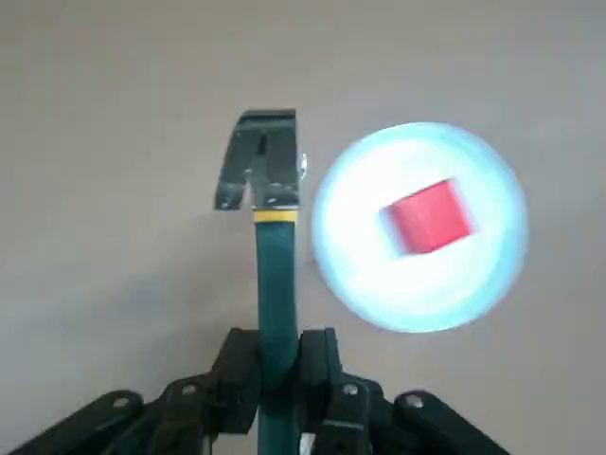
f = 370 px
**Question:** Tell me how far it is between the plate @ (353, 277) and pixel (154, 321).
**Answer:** Roughly 17.7 cm in a straight line.

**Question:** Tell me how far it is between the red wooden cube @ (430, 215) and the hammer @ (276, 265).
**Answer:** Roughly 21.0 cm in a straight line.

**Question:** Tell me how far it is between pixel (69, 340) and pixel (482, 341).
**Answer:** Roughly 36.6 cm in a straight line.

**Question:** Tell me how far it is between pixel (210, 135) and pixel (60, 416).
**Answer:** Roughly 27.1 cm in a straight line.

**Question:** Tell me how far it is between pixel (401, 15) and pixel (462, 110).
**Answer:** Roughly 10.9 cm in a straight line.

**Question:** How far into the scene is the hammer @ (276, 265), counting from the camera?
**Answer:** Close to 11.6 cm.

